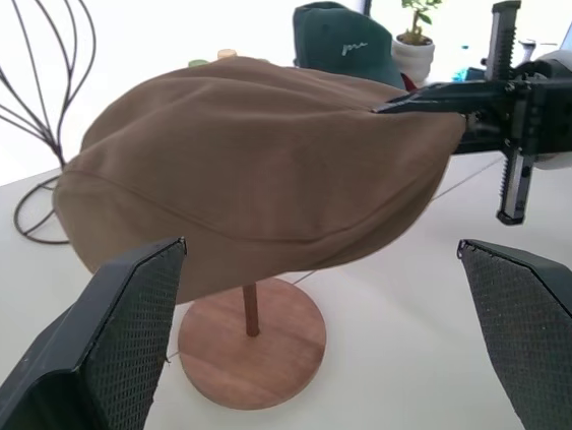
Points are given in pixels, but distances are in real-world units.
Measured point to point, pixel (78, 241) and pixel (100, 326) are seventeen centimetres apart.
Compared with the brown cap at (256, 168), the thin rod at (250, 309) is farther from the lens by seventeen centimetres.
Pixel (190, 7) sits seventy-five centimetres from the camera.
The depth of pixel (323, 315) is forty-one centimetres.
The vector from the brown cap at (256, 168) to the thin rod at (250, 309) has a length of twenty centimetres.
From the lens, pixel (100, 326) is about six centimetres away.
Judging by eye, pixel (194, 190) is nineteen centimetres from the camera.
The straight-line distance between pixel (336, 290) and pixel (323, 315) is four centimetres.
